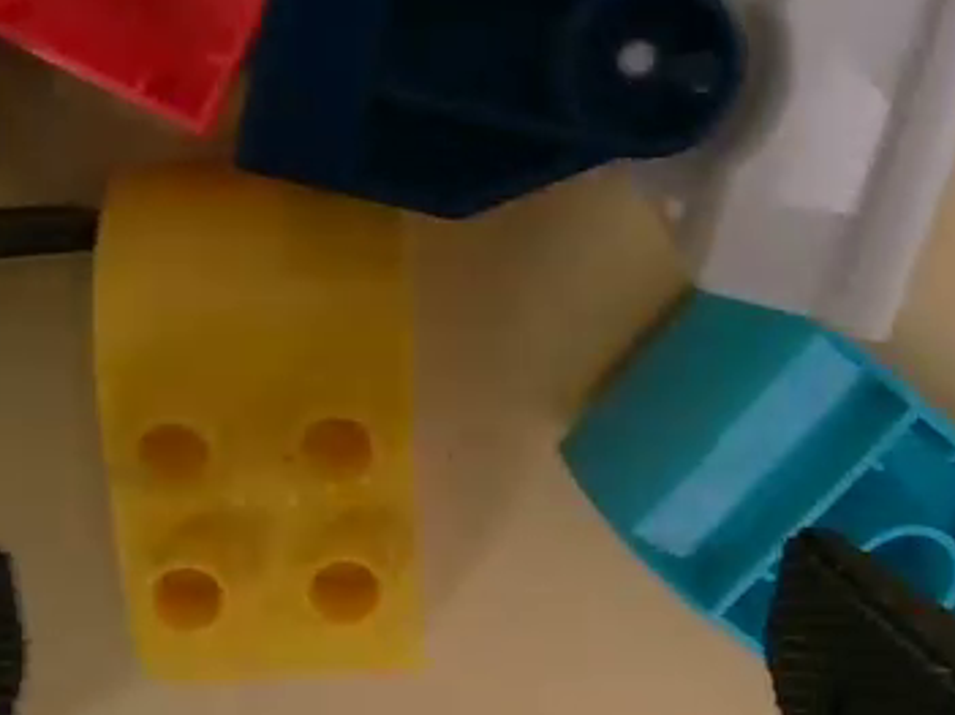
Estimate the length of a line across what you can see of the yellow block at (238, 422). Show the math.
Real size ≈ 3.1 cm
Edges: (98, 426), (411, 419)
Size in the image = √((411 - 98)² + (426 - 419)²) = 313 px
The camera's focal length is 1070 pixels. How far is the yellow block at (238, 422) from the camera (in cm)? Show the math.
Distance = focal length · real size / size in the image = 1070 · 3.1 / 313 = 10.6 cm
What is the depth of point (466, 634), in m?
0.140
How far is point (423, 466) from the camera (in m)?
0.133
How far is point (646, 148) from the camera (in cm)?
8.5
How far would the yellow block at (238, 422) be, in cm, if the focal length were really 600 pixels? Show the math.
Distance = focal length · real size / size in the image = 600 · 3.1 / 313 = 5.9 cm
